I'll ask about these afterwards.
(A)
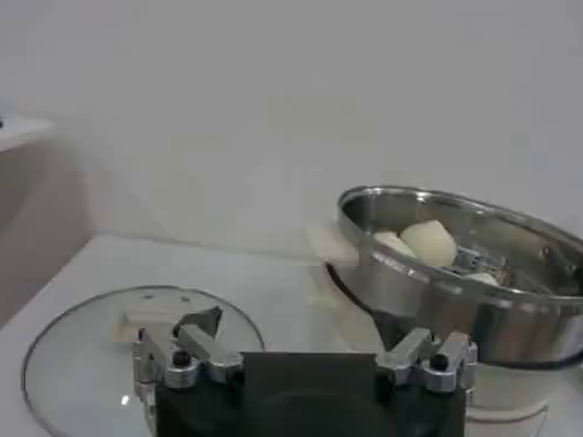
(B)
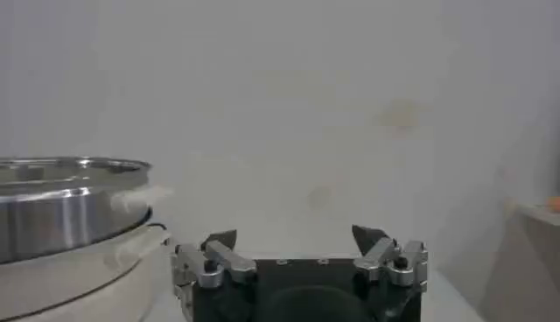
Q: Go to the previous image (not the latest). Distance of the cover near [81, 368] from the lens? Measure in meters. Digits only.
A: 0.448
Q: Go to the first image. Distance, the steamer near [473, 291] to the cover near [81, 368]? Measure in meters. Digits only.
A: 0.429
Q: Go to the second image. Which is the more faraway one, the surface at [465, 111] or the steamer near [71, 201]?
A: surface at [465, 111]
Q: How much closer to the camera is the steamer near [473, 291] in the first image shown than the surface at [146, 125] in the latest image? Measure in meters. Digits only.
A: 0.339
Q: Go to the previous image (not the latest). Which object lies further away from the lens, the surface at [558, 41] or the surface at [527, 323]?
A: surface at [558, 41]
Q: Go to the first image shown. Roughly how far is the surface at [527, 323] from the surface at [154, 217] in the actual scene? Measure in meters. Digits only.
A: 0.642
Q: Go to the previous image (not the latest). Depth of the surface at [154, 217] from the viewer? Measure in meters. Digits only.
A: 0.758
